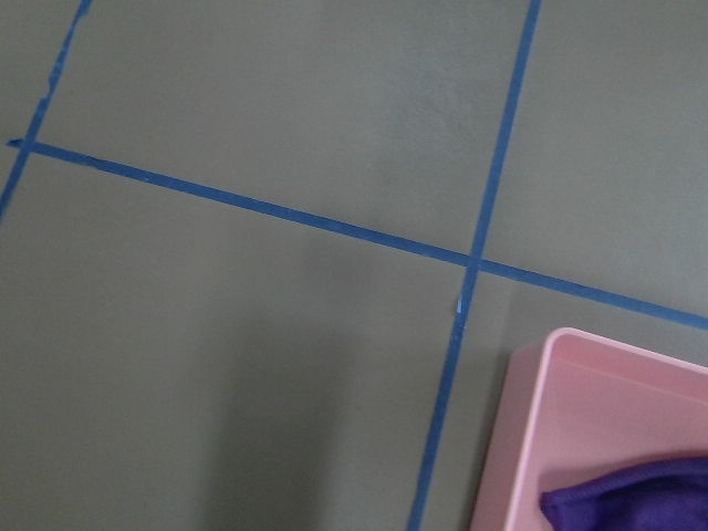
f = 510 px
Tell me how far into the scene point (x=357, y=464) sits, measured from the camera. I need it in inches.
15.7in
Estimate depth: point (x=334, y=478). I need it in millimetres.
397mm
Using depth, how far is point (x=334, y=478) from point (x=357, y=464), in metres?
0.021m
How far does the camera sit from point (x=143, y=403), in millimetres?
408mm
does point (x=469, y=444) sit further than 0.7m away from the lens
no
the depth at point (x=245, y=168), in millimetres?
442mm
